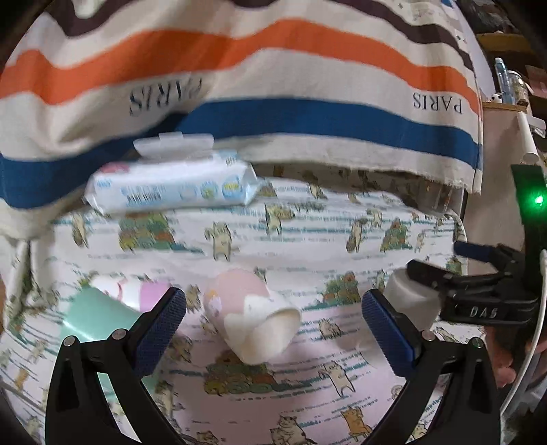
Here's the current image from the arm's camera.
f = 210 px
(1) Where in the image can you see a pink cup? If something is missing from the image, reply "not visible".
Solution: (251, 317)
